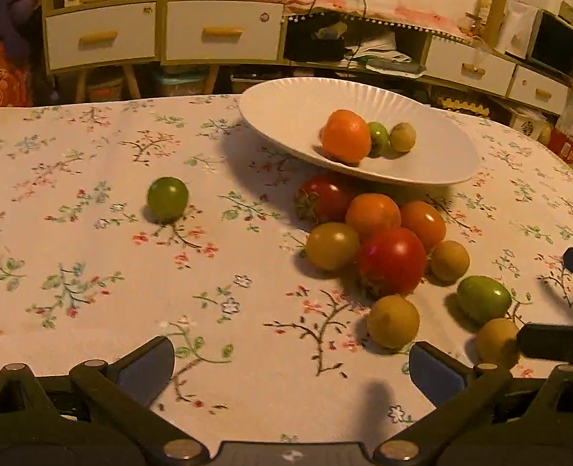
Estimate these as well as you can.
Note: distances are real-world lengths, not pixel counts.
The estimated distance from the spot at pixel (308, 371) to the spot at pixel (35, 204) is 22 centimetres.
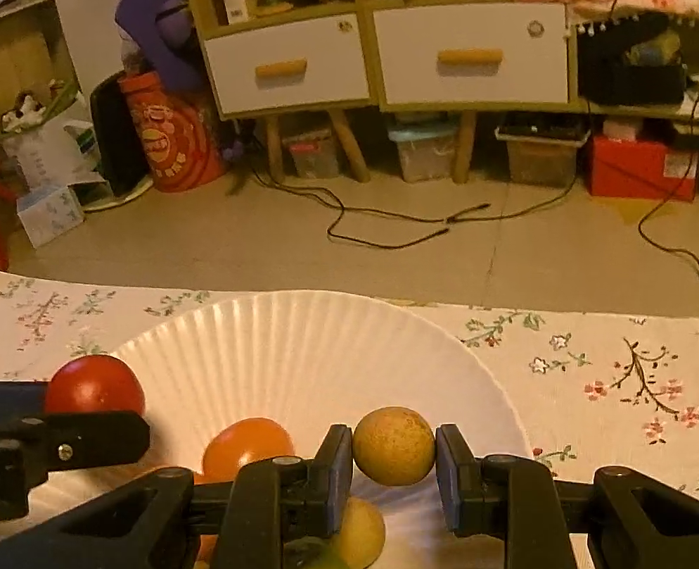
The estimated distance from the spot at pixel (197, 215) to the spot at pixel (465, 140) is 64 centimetres.
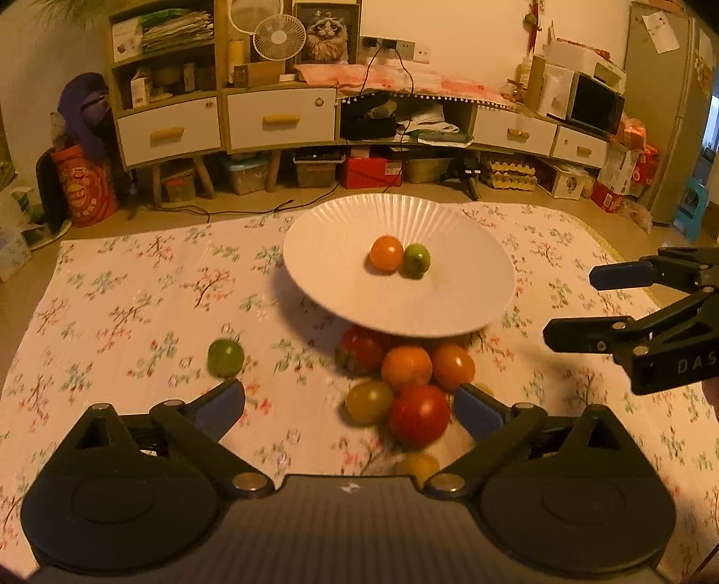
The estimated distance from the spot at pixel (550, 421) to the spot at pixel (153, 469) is 10 centimetres.
